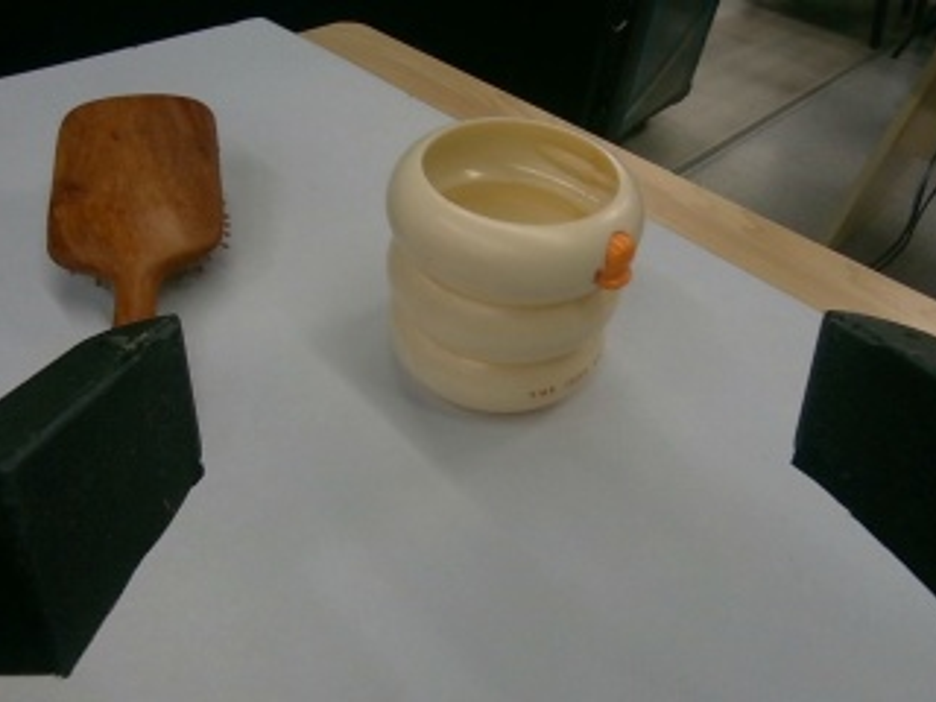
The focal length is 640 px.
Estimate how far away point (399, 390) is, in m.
0.296
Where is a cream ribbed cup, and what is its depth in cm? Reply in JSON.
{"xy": [507, 264], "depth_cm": 22.4}
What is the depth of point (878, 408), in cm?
7.9
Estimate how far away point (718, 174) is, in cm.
183.1
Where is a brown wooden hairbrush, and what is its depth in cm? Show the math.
Location: (133, 182)
Edge pixels: (48, 210), (223, 210)
Size in pixels = 223 − 48 = 175 px
True size ≈ 8.3 cm
Depth = focal length × true size ÷ size in pixels = 640 × 8.3 ÷ 175 = 30.4 cm
